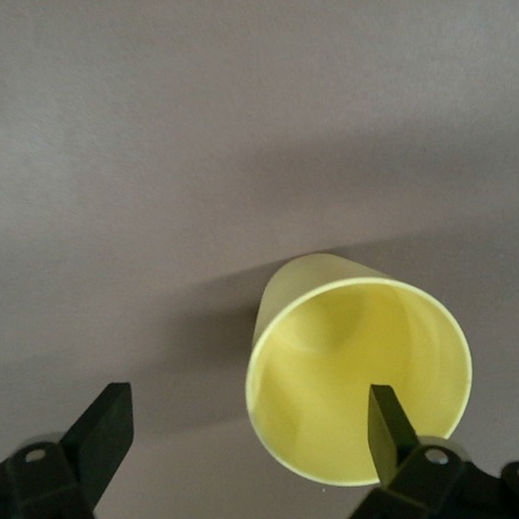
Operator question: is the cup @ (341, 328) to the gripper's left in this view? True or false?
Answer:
False.
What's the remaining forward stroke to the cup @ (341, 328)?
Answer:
Close to 67 mm.
